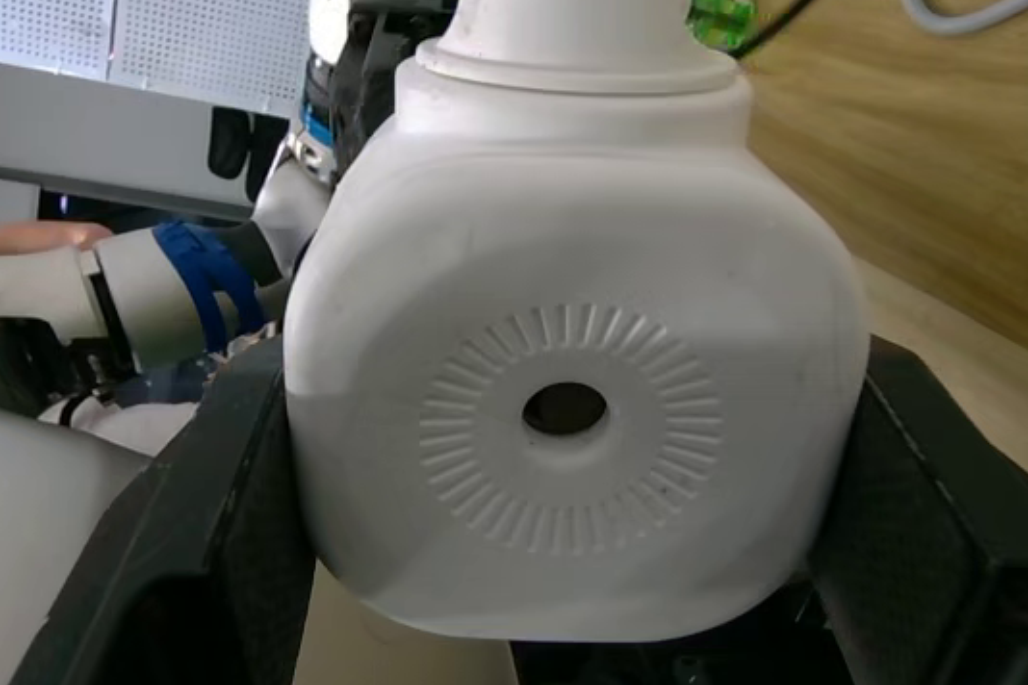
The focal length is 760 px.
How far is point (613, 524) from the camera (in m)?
0.08
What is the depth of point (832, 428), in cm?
7.4
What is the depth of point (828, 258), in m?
0.07
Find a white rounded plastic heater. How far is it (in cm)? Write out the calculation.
Location: (578, 335)
Edge pixels: (299, 275), (862, 305)
Apparent size = √((862 - 299)² + (305 - 275)²) = 564 px
True size ≈ 5.4 cm
Depth = focal length · true size / apparent size = 760 · 5.4 / 564 = 7.3 cm
